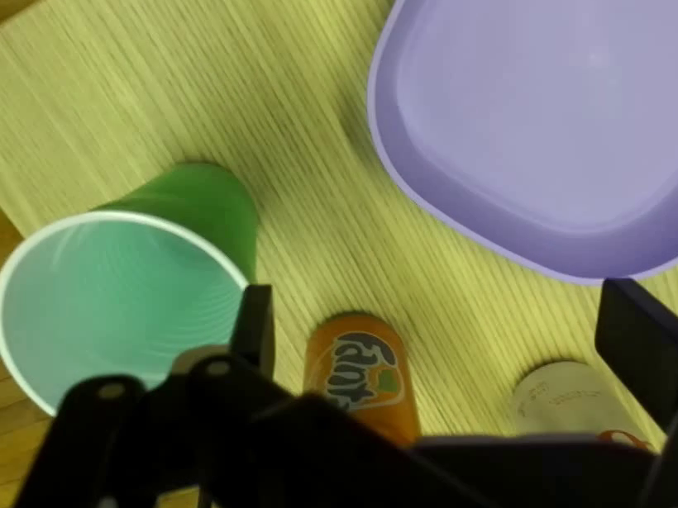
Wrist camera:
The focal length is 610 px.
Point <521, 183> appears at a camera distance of twelve inches.
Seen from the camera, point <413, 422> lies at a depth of eleven inches.
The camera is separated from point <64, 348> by eight inches.
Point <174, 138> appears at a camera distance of twelve inches.
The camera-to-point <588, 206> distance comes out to twelve inches.
